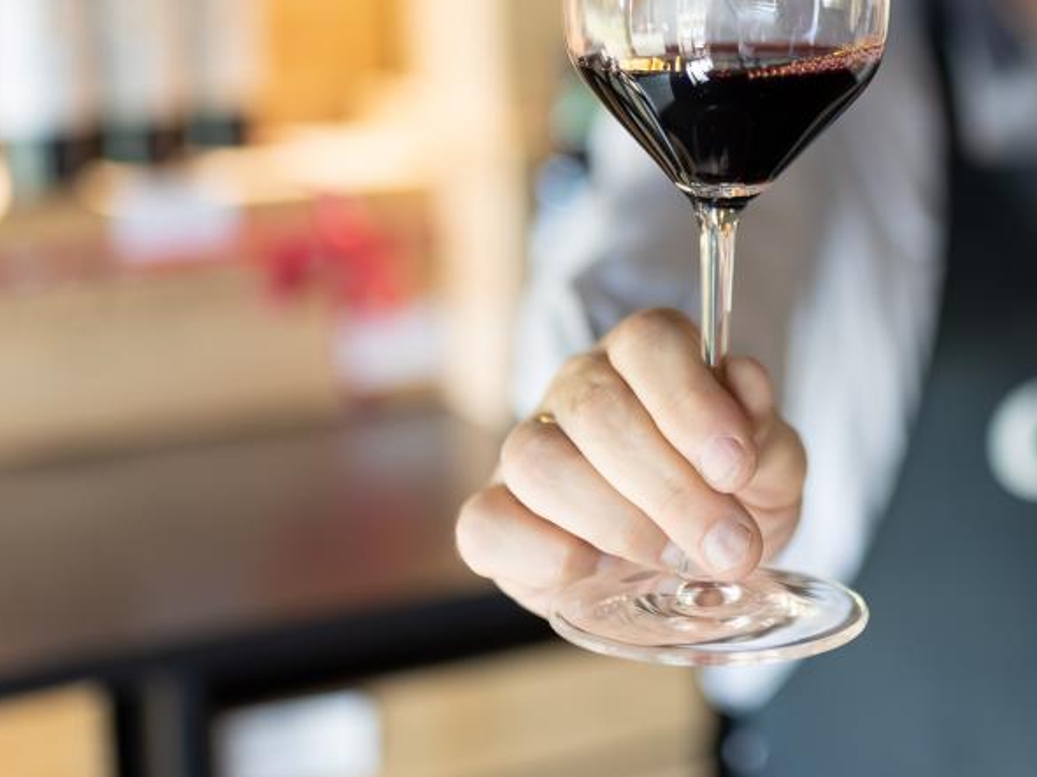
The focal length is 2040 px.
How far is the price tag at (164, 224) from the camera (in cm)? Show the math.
Opposite edges: (104, 218), (242, 218)
Physical span: about 14.3 cm
Span in the image = 242 - 104 = 138 px
Distance = focal length * physical span / span in the image = 2040 * 14.3 / 138 = 211.4 cm
